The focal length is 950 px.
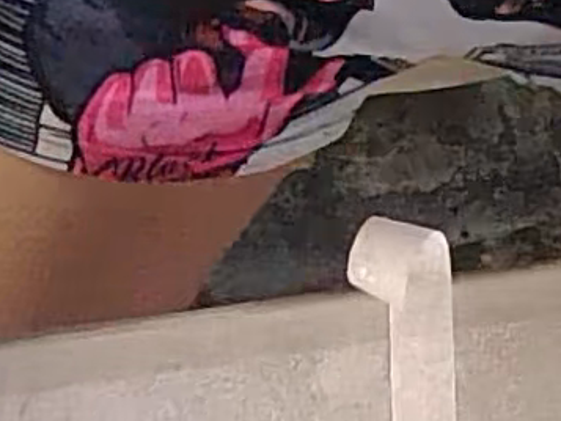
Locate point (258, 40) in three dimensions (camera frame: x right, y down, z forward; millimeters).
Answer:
(-11, -89, 495)

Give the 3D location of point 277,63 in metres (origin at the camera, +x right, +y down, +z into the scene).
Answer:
(-0.001, -0.078, 0.506)

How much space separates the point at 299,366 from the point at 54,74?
27.2 centimetres

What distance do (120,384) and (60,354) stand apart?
0.065ft

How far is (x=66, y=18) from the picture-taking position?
49.3 centimetres

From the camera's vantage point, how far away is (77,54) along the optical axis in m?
0.493

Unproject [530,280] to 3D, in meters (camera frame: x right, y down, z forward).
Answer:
(0.073, 0.021, 0.274)

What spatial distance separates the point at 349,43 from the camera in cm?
50.7

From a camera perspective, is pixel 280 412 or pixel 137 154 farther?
pixel 137 154

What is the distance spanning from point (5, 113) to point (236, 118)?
118 millimetres

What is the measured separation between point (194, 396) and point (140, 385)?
1.5 cm

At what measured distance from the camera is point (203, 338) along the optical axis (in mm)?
283

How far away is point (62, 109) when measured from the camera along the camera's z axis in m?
0.497

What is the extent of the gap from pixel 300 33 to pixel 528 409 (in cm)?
27.8

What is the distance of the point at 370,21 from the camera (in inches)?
19.38

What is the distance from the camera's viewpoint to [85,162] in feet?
1.639

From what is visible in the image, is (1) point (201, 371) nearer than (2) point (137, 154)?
Yes

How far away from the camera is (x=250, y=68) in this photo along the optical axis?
503mm

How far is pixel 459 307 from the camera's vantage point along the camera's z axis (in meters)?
0.275
